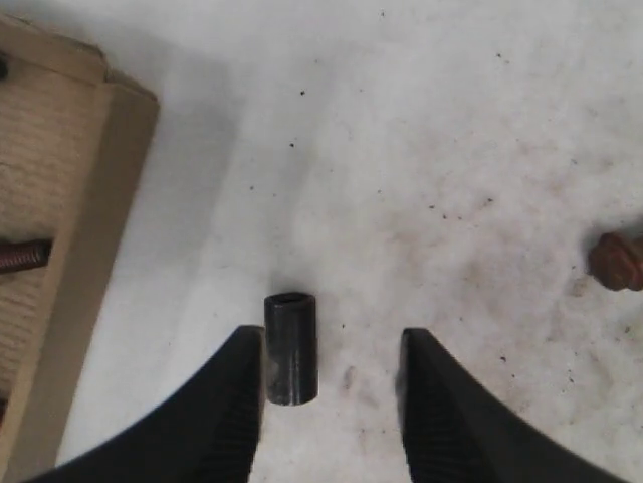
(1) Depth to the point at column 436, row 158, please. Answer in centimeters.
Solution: 17.0cm
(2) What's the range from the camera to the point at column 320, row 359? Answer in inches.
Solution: 7.0in
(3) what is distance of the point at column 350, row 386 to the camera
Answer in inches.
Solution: 7.0in
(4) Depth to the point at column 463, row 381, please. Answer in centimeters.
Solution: 8.9cm
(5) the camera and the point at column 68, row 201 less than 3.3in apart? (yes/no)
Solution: no
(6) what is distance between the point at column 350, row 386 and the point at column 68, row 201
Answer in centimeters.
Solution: 11.0cm
